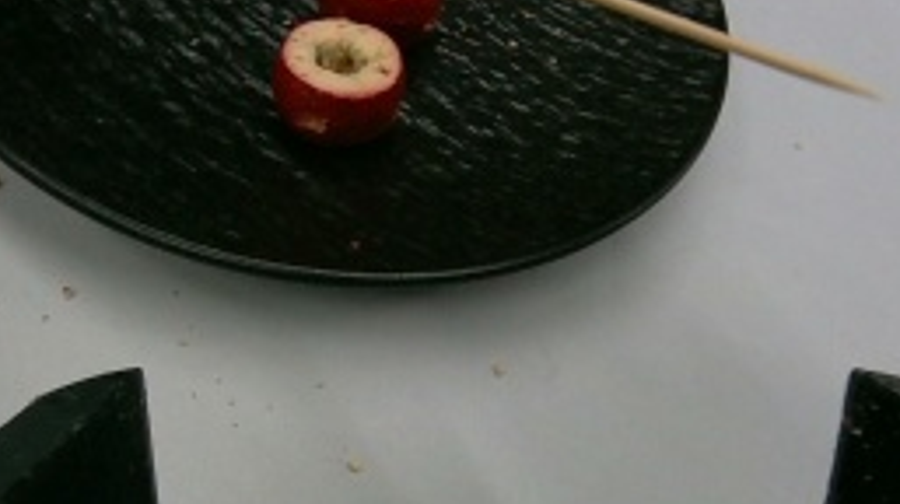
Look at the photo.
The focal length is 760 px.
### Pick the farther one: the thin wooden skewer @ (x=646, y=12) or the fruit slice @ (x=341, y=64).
That's the thin wooden skewer.

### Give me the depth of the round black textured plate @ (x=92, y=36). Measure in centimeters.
Estimated at 17 cm.

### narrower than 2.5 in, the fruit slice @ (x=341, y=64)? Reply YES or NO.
YES

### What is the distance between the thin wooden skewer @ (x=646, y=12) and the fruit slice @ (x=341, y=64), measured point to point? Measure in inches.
Looks like 4 in.

